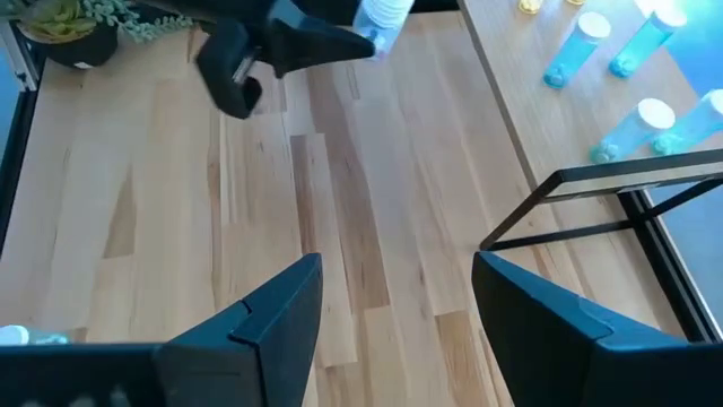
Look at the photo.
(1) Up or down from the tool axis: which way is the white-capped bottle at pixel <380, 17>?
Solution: It's up.
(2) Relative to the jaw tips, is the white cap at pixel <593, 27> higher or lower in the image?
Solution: In the image, the white cap at pixel <593, 27> appears higher than the jaw tips.
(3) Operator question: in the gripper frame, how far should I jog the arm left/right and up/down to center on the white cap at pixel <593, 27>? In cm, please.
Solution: Move the gripper 16.8 cm right and 8.5 cm up.
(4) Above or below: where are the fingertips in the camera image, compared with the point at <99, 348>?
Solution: The fingertips appear above the point at <99, 348> in the camera image.
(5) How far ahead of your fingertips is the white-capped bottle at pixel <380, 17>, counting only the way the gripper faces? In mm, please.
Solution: Estimated 206 mm.
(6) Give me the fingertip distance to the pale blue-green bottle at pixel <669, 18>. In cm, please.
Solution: My estimate: 34.8 cm.
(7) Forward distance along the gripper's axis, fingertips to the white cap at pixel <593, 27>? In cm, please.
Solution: Roughly 22.4 cm ahead of the tips.
